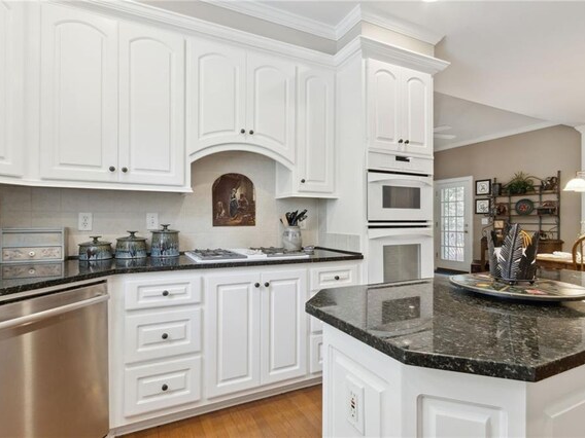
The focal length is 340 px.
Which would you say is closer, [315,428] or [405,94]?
[315,428]

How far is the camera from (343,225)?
2602 mm

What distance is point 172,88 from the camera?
2119 millimetres

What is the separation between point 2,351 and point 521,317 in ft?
5.88

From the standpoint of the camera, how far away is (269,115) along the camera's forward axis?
7.91 ft

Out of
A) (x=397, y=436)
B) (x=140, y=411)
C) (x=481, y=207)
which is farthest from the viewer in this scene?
(x=481, y=207)

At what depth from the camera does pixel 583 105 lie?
4.14 m

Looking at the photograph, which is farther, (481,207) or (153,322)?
(481,207)

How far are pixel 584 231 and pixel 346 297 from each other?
17.3 ft

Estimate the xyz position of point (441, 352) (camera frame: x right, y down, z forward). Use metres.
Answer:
(0.30, 0.27, 0.68)

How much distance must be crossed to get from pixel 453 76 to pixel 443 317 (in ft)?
10.7

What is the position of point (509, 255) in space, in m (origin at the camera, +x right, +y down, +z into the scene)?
(0.75, 0.13, 1.15)

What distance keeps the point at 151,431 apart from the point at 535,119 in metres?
6.24

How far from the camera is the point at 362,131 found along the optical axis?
2404 mm

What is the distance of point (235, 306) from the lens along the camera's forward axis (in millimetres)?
2017

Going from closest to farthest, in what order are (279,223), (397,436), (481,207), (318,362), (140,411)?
1. (397,436)
2. (140,411)
3. (318,362)
4. (279,223)
5. (481,207)

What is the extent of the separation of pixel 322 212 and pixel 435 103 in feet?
8.40

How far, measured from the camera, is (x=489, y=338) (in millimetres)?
751

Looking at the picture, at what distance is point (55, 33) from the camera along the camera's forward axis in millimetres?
1833

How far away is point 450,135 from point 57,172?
6028 millimetres

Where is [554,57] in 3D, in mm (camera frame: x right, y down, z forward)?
(2371, -1467, 3015)

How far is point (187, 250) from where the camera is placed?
244cm
